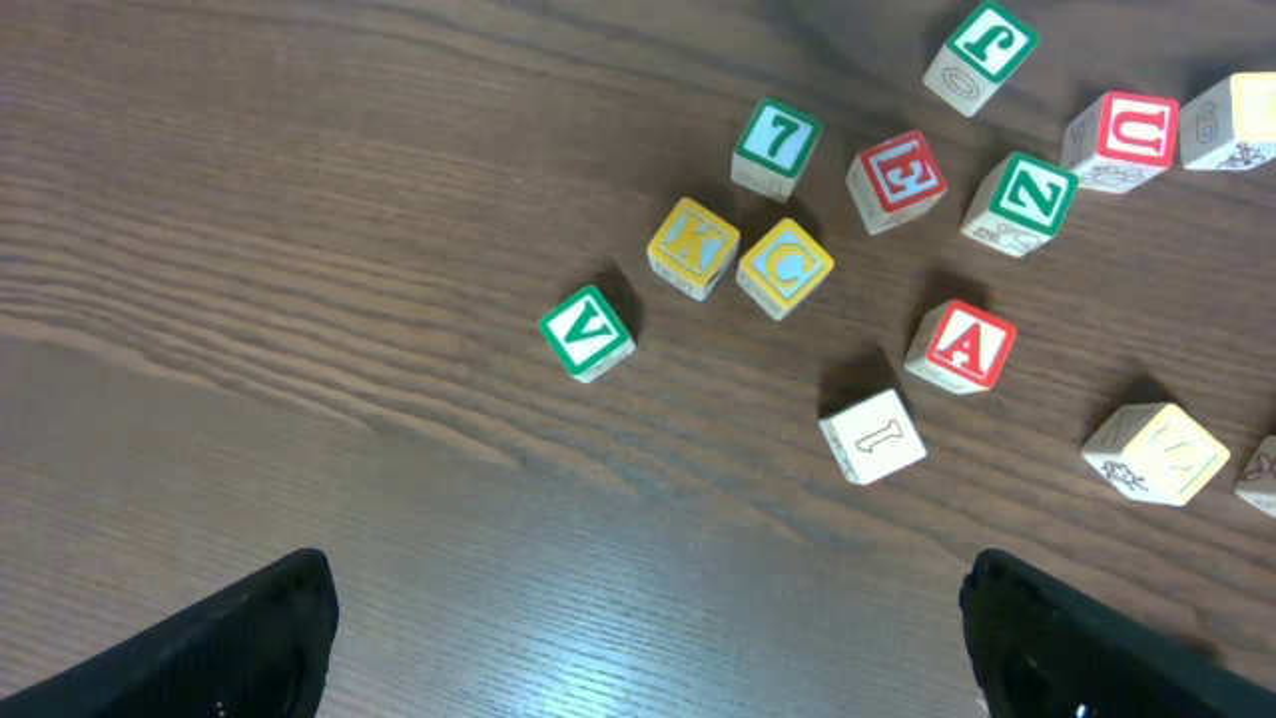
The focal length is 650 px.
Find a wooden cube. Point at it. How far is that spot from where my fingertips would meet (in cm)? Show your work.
Where the fingertips would meet: at (636, 589), depth ≈ 9.5 cm
Wooden cube: at (959, 352), depth ≈ 26.3 cm
Forward = object depth - fingertip depth = 26.3 - 9.5 = 16.8 cm
Right of the fingertips ≈ 13.0 cm
Down from the fingertips ≈ -3.7 cm
Total distance = √(forward² + right² + down²) = √(16.8² + 13.0² + (-3.7)²) = 21.6 cm
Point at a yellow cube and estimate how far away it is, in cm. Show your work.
Pixel: (786, 266)
Opposite edges: (757, 243), (808, 294)
Apparent size = √((808 - 757)² + (294 - 243)²) = 72 px
Actual size ≈ 3.0 cm
Depth = focal length · actual size / apparent size = 650 · 3.0 / 72 = 27.1 cm
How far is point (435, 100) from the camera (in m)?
0.330
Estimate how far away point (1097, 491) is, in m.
0.280
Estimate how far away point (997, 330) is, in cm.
26.3
